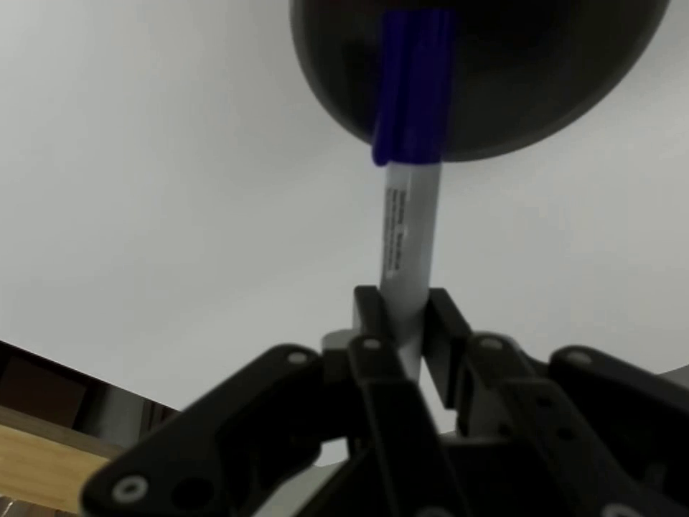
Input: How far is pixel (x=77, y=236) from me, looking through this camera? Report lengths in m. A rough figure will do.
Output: approx. 0.39m
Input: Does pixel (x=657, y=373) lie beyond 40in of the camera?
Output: nope
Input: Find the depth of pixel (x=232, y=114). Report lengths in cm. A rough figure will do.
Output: approx. 30cm
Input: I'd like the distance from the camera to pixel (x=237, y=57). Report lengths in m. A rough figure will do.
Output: approx. 0.27m
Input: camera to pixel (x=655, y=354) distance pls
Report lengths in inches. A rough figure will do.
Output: approx. 19in
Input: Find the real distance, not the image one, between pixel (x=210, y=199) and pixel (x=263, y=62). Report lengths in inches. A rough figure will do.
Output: approx. 4in
